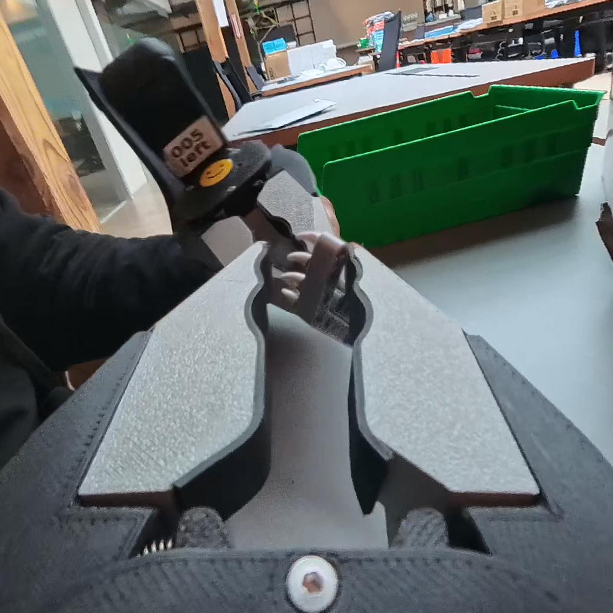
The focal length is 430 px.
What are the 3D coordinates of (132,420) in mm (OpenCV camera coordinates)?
(-30, 19, 75)

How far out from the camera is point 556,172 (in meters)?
0.44

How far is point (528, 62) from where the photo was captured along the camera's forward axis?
0.93 metres

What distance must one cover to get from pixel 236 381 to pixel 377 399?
2.7cm

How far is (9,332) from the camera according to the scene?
0.33 m

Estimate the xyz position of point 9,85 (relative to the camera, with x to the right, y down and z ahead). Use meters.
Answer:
(-0.593, -0.443, 0.842)

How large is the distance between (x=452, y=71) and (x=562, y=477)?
130.0 centimetres

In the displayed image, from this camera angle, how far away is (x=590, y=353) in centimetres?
26.3

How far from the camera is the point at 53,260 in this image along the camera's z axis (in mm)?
392

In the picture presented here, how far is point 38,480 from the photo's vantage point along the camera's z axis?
66 millimetres

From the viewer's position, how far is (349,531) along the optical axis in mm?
203

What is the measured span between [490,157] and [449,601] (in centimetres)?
44.3

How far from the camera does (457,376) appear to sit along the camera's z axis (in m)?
0.08

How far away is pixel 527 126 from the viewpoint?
40.4 cm

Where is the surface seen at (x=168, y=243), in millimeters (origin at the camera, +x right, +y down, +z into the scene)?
(-124, -57, 382)
